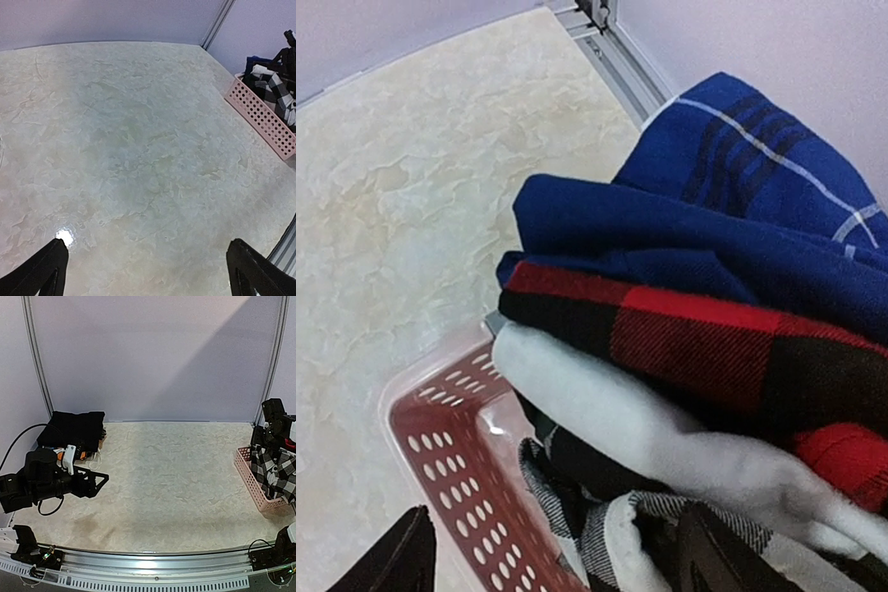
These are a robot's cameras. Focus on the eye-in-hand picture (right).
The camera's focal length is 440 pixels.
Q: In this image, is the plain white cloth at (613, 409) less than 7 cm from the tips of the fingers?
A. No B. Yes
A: B
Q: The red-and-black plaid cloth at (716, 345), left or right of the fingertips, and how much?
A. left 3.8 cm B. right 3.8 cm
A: B
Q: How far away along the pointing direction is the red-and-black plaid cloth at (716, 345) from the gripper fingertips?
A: 2.2 cm
